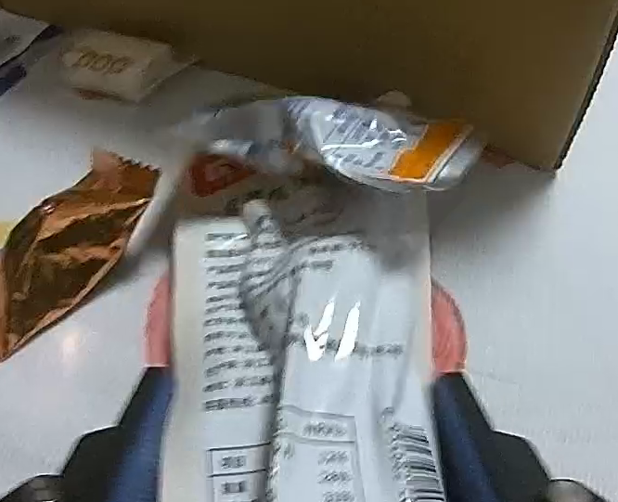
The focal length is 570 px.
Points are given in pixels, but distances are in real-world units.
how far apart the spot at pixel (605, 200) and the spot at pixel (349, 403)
They're about 0.118 metres apart.

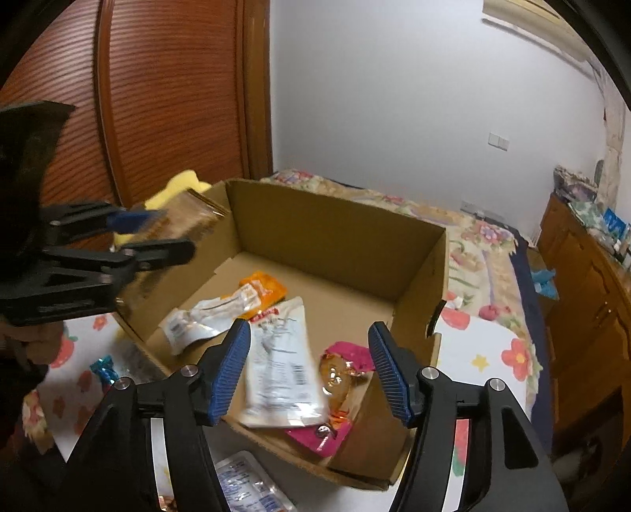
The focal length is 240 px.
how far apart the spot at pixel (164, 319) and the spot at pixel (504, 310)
They're about 0.917 metres apart.

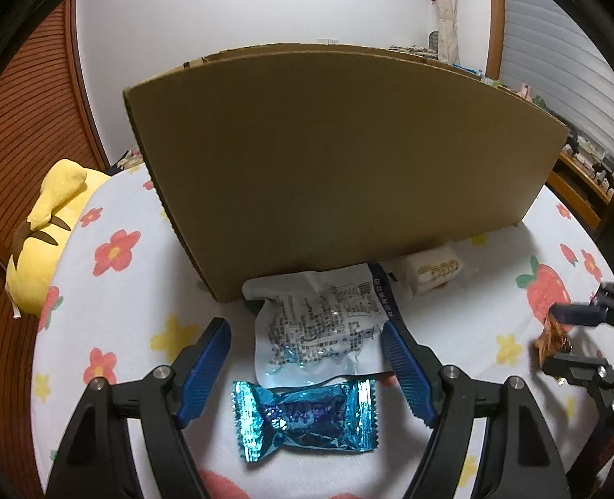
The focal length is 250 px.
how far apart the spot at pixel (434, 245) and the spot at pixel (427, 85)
They're about 0.119 metres apart.

